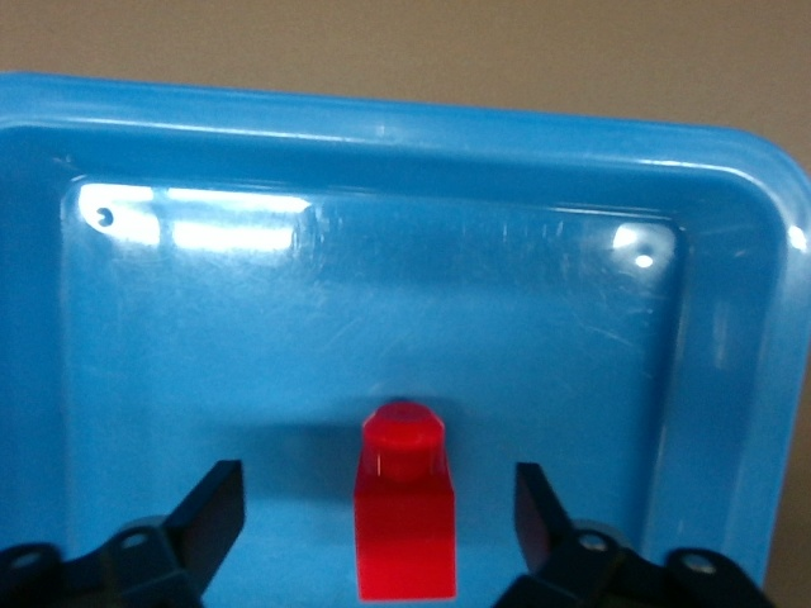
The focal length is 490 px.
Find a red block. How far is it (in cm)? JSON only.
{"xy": [407, 523], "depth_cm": 14.5}
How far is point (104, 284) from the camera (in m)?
0.166
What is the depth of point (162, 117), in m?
0.129
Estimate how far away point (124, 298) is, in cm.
16.7
